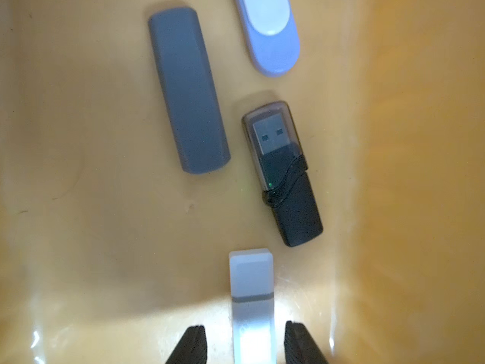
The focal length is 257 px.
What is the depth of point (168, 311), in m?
0.11
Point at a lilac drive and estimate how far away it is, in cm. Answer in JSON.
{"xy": [266, 20], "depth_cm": 9.3}
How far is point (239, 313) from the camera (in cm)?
11.0
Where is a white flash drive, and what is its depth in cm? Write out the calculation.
Position in the image: (251, 288)
Edge pixels: (232, 317), (274, 315)
Apparent size = √((274 - 232)² + (317 - 315)²) = 42 px
True size ≈ 1.8 cm
Distance = focal length · true size / apparent size = 257 · 1.8 / 42 = 11.0 cm
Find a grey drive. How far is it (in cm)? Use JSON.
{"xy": [187, 90], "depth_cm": 9.3}
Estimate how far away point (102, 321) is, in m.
0.10
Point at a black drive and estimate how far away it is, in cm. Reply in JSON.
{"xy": [291, 193], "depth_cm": 10.2}
